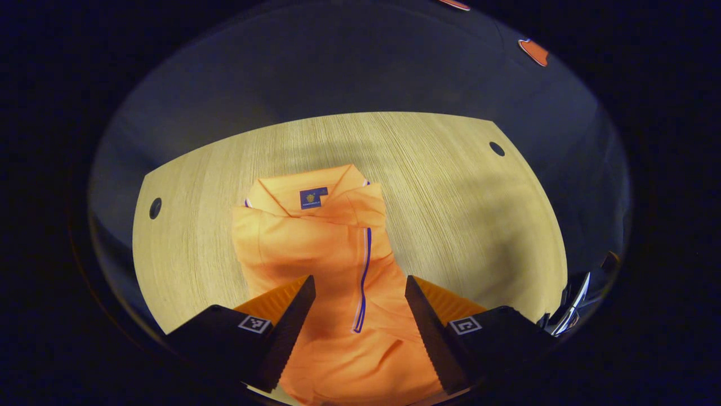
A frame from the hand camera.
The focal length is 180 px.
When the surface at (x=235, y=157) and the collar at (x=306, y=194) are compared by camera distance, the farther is the surface at (x=235, y=157).
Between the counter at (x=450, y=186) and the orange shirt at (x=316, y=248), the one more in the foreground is the orange shirt.
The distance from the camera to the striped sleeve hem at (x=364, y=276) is 20.6 cm.
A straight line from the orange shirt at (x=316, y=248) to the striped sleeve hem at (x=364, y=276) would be 7.0 cm long.
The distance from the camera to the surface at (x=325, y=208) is 23.5 cm.
